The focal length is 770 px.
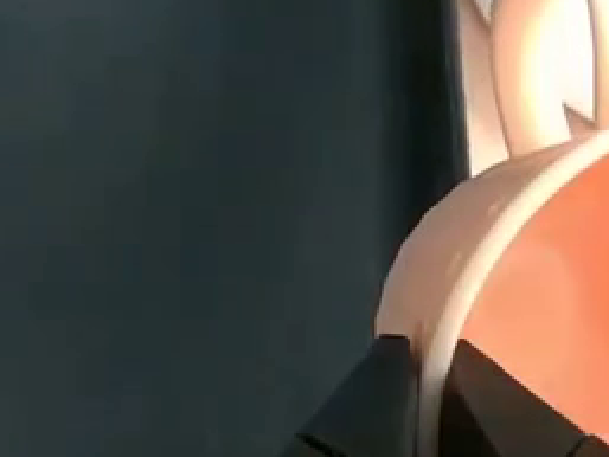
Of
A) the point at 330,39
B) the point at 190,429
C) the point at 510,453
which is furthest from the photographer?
the point at 330,39

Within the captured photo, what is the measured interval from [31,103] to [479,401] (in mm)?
262

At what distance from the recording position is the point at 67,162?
30.0 cm

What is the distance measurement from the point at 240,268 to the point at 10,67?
0.12 meters

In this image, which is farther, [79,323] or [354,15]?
[354,15]

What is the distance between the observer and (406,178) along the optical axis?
13.70 inches

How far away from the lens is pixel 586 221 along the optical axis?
14.7cm

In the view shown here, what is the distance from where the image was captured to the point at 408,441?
7.6 centimetres

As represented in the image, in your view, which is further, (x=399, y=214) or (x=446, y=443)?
(x=399, y=214)

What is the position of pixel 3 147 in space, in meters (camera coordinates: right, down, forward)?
(-0.110, -0.029, 0.294)

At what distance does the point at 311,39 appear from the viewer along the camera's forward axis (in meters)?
0.36

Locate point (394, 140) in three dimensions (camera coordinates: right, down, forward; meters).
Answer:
(0.042, -0.040, 0.354)

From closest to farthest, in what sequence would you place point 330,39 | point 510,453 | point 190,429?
1. point 510,453
2. point 190,429
3. point 330,39

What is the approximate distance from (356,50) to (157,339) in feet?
0.55

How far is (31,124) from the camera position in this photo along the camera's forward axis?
0.30 metres

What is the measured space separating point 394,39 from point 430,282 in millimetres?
291

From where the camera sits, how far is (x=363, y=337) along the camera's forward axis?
31.1 centimetres

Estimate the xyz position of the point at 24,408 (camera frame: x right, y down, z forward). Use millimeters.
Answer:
(-92, 60, 262)

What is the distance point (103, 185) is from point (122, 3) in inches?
3.39

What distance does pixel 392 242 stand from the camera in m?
0.33

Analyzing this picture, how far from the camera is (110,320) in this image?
0.28 m

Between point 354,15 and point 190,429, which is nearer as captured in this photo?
point 190,429

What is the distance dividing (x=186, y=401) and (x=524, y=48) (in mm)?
191
